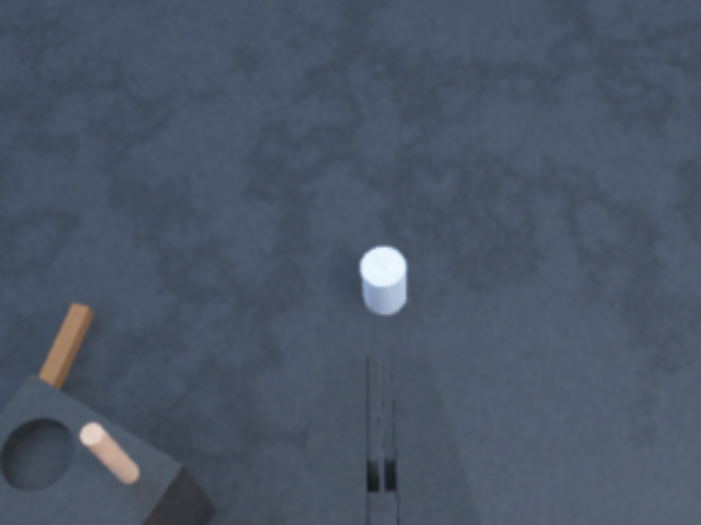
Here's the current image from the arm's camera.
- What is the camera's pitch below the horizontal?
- 62°
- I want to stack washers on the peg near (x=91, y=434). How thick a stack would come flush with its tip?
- 4.5cm
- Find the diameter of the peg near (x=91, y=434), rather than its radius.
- 0.7cm
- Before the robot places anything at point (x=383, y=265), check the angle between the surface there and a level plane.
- 0°
